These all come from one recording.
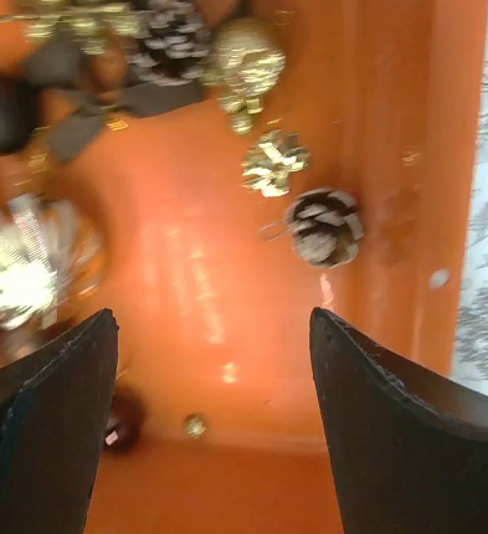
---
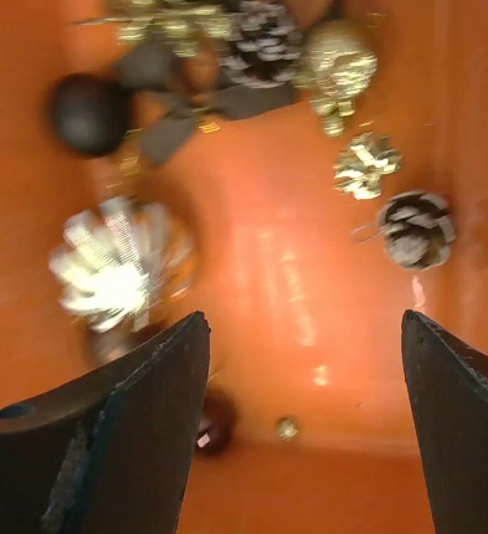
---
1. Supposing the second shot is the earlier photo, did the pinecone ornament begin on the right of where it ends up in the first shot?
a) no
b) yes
b
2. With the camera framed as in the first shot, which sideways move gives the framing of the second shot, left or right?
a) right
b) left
b
